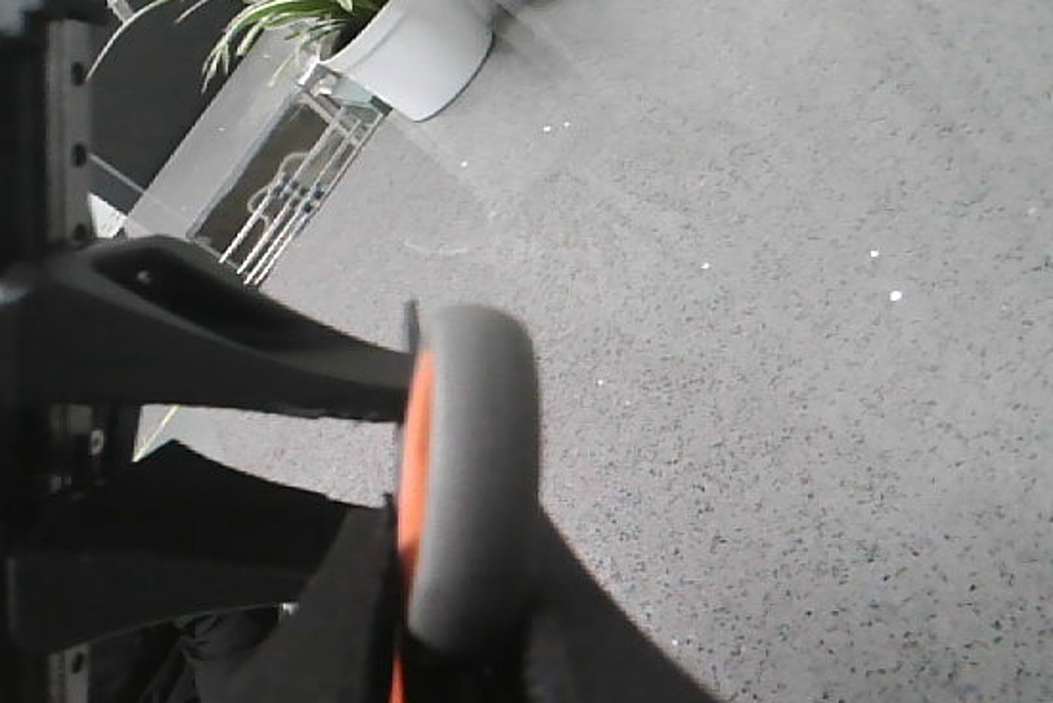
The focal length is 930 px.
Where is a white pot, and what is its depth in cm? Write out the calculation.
Pixel: (422, 50)
Edges: (379, 12), (462, 86)
Span in pixels = √((462 - 379)² + (86 - 12)²) = 111 px
Actual span ≈ 12.6 cm
Depth = focal length × actual span / span in pixels = 930 × 12.6 / 111 = 105.6 cm
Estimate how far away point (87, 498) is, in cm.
20.1
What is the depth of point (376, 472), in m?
0.740
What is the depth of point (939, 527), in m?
0.373
